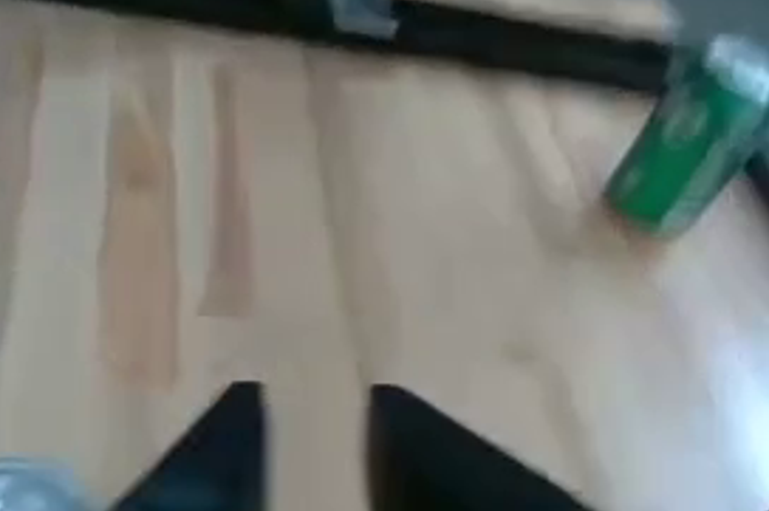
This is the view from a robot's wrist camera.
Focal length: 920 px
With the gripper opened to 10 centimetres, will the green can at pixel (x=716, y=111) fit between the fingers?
Yep
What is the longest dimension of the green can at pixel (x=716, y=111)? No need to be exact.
Probably 13 centimetres.
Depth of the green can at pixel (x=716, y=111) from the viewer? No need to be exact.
Around 55 centimetres.
